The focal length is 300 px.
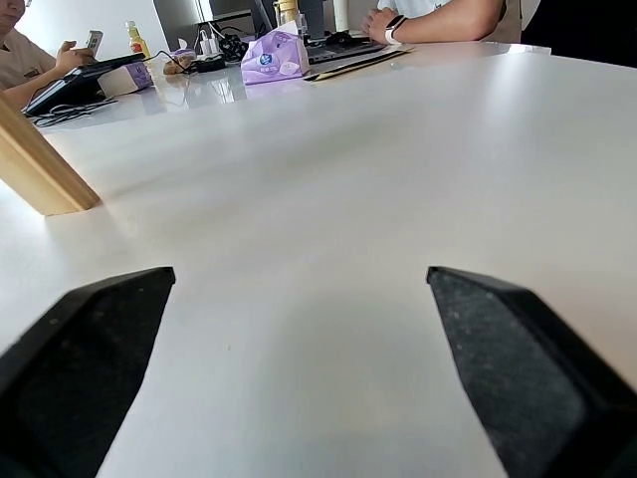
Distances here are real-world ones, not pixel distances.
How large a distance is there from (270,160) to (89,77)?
0.765 m

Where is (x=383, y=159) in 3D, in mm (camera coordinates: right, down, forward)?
(50, -67, 209)

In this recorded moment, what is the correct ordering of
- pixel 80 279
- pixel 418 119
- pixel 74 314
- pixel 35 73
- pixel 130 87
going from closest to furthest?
pixel 74 314 < pixel 80 279 < pixel 418 119 < pixel 130 87 < pixel 35 73

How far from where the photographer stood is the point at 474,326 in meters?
0.072

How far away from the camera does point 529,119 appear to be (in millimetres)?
226

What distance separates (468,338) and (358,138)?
0.693ft

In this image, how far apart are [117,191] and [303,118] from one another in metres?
0.197

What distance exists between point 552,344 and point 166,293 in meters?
0.096

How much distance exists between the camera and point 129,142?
0.360 meters

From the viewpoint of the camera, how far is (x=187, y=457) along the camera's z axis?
7.7 centimetres

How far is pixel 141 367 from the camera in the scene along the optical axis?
0.256ft

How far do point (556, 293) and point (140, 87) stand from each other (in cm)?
99.9

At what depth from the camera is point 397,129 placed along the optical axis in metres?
0.253

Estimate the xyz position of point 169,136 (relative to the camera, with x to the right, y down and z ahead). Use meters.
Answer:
(-0.165, -0.140, 0.354)

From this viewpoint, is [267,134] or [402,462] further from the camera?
[267,134]

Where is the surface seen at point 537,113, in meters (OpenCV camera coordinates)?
(0.176, -0.111, 0.234)

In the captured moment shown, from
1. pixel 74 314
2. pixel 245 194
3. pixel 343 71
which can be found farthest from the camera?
pixel 343 71

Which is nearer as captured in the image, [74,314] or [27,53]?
[74,314]

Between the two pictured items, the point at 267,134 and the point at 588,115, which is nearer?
the point at 588,115

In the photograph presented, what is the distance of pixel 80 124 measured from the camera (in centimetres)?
50.9

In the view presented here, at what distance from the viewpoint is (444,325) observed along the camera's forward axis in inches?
3.61

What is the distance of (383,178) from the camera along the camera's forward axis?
188 mm

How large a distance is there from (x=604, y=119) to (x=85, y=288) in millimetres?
307
